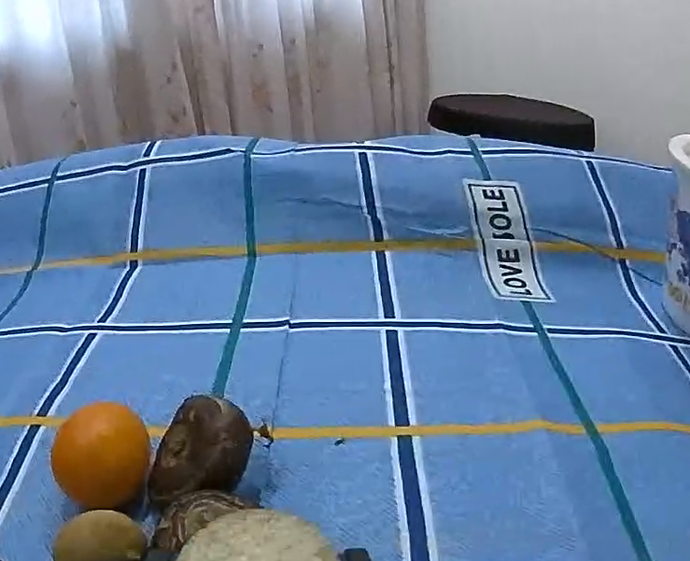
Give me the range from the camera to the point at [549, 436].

Around 207 millimetres

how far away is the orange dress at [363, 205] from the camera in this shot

Not in the image

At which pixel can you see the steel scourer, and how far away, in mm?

Not found

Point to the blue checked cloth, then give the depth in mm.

[574, 447], 200 millimetres

